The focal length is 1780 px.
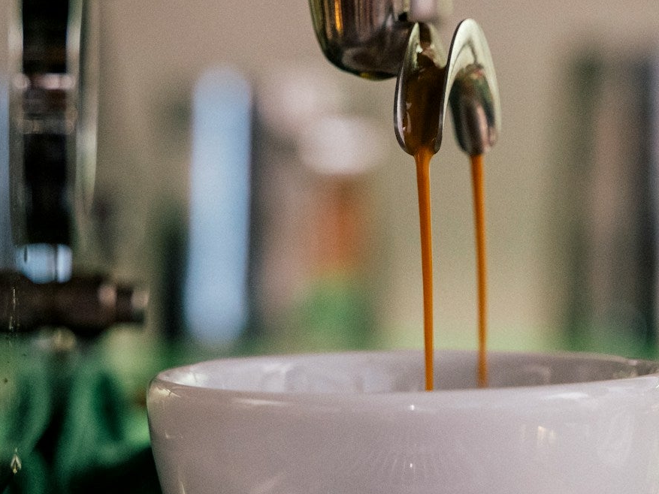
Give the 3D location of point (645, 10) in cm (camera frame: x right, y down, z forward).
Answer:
(26, -19, 143)

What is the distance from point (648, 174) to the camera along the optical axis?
4.26ft

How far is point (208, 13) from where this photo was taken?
1451mm

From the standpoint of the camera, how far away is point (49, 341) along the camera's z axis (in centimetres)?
44

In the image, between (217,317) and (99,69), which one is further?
(217,317)

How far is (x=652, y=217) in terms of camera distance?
1.29 meters

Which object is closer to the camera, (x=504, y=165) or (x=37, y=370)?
(x=37, y=370)

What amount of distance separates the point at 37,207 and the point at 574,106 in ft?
3.41

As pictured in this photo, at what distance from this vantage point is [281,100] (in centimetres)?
133

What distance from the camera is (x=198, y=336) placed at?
1277 mm

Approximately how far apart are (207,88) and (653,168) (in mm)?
335

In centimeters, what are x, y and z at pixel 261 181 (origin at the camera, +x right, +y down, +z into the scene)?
(-5, -5, 131)

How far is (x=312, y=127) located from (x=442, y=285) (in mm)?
189

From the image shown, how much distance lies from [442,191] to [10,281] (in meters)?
1.06

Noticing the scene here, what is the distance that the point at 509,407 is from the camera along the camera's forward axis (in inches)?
11.9

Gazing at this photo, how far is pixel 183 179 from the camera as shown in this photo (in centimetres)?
133

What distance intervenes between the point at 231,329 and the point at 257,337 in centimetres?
2

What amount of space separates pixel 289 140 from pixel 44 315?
906 mm

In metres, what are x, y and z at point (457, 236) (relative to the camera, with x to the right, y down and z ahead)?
(0.10, -0.01, 1.43)

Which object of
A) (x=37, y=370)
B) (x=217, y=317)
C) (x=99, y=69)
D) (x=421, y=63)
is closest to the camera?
(x=421, y=63)

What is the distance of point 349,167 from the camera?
4.37 ft

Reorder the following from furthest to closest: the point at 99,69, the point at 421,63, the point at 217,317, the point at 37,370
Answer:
the point at 217,317 → the point at 99,69 → the point at 37,370 → the point at 421,63

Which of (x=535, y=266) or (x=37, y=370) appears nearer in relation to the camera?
(x=37, y=370)
